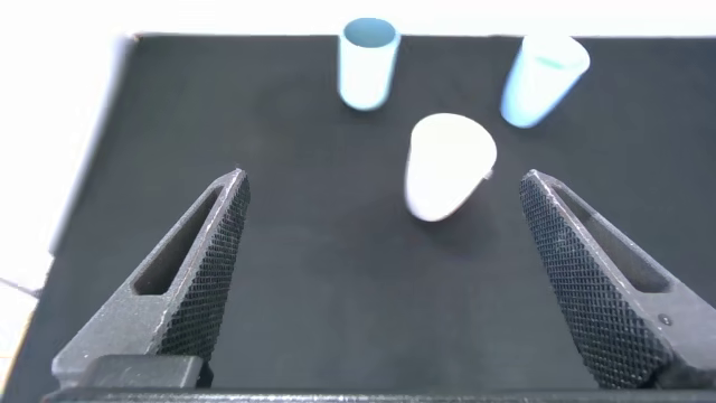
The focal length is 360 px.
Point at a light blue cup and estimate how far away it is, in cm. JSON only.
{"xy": [550, 65], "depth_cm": 44.4}
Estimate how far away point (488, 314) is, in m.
0.352
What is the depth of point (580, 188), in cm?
44.0
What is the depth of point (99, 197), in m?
0.407
